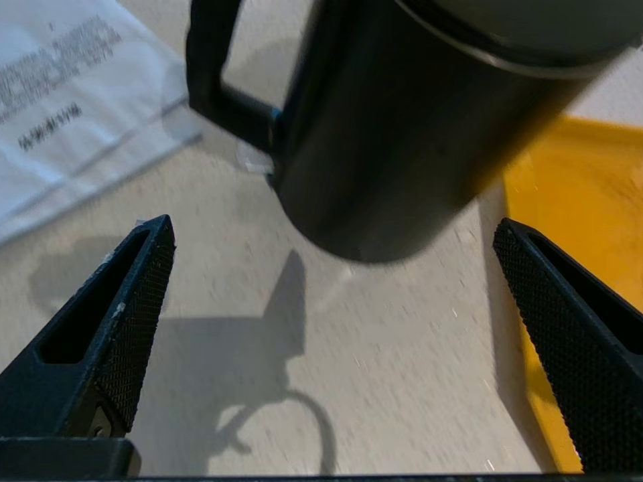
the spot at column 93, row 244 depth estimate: 10.5 in
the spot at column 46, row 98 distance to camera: 11.4 in
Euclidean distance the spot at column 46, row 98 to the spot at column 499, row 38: 11.5 in
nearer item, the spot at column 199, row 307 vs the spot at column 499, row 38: the spot at column 499, row 38
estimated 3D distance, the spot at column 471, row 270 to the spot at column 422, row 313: 2.1 in
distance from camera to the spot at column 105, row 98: 11.9 in
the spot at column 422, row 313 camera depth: 11.8 in
